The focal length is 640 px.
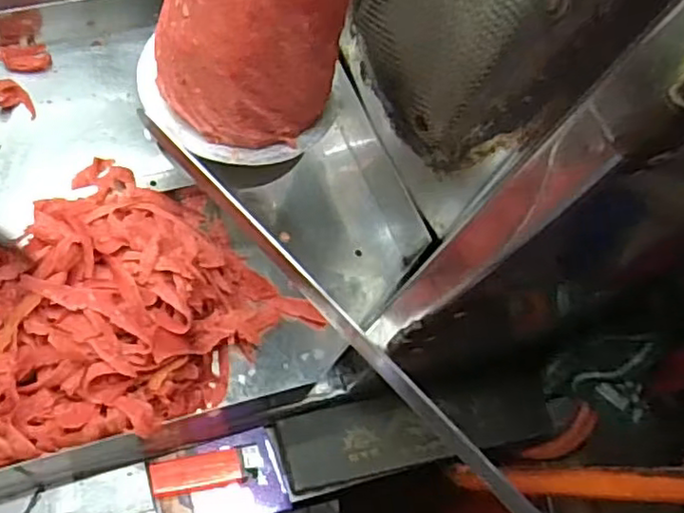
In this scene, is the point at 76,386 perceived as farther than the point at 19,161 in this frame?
No

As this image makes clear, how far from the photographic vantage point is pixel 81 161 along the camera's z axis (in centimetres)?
52.1

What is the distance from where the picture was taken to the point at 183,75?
1.189 ft

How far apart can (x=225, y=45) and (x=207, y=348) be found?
22.6cm

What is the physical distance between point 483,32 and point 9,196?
382 mm

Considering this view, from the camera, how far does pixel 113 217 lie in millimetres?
460

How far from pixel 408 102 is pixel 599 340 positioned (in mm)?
212

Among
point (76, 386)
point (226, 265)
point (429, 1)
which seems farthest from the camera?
point (226, 265)

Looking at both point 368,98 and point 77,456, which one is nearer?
point 77,456

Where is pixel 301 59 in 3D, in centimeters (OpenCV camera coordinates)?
(-2.3, -10.7, 34.6)

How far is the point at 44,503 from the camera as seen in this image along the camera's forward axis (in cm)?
45.0

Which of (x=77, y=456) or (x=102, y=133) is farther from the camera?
(x=102, y=133)

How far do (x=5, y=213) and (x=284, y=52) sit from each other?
303 millimetres

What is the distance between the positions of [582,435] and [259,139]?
13.56 inches

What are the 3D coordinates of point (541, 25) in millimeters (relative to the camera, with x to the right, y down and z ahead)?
(100, -124, 367)

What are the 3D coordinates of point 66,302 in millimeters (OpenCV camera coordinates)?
(-185, 33, 404)

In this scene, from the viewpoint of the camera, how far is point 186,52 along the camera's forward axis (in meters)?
0.346

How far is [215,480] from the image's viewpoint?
18.58 inches

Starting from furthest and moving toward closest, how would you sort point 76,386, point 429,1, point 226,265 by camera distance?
1. point 226,265
2. point 429,1
3. point 76,386

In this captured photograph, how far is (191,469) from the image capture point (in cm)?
46.9

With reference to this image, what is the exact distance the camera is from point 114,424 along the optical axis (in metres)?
0.396

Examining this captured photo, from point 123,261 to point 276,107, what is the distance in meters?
0.166

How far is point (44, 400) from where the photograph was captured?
0.393 meters
